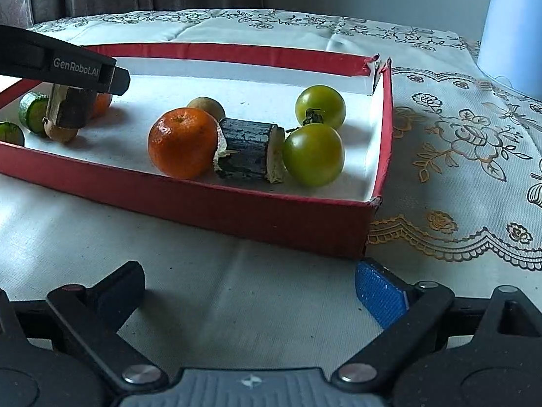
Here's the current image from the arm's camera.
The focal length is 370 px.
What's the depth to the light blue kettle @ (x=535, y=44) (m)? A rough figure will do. 0.31 meters
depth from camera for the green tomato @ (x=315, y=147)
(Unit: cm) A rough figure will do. 19 centimeters
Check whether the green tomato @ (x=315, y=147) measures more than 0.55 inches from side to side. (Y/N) Y
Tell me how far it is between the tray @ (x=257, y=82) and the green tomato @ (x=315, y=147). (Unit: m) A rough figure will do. 0.15 meters
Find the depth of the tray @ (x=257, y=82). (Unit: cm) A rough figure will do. 32 centimeters
